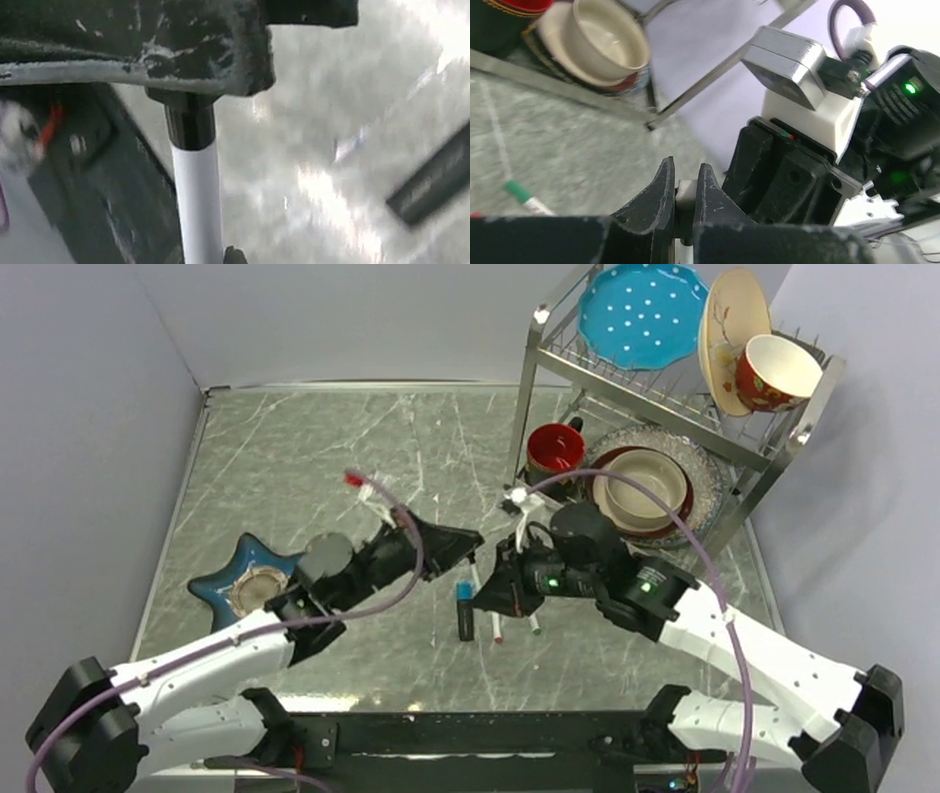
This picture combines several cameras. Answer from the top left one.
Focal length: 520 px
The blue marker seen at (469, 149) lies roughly 203 mm from the fingertips.
